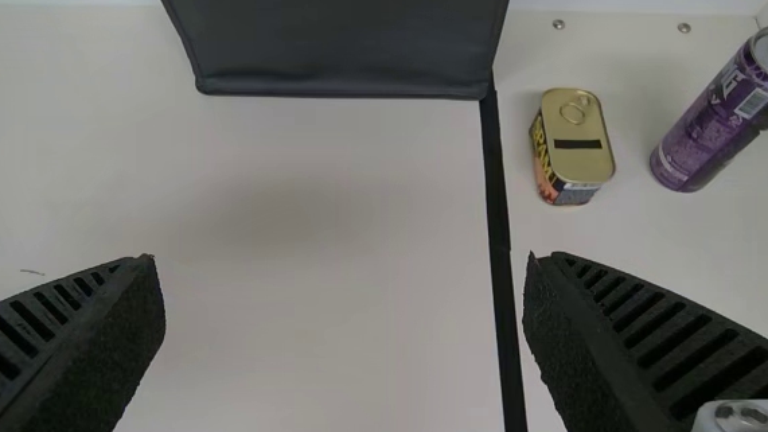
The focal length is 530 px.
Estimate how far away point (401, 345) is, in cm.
43.4
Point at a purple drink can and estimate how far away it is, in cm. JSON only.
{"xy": [764, 81], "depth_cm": 36.7}
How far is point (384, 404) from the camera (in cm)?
41.5
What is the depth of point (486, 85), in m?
0.529
